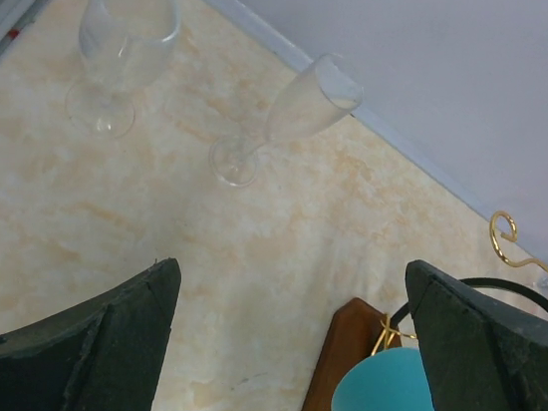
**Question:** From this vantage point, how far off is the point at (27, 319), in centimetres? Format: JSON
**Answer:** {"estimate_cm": 35.5}

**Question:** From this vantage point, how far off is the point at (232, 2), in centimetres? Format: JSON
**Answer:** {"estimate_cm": 56.1}

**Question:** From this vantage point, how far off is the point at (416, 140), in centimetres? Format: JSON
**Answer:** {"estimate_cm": 69.0}

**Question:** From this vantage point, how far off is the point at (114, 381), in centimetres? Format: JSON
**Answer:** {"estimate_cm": 9.7}

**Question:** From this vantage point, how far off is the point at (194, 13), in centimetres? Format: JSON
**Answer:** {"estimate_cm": 52.8}

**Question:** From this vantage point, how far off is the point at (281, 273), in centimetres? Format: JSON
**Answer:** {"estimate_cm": 50.1}

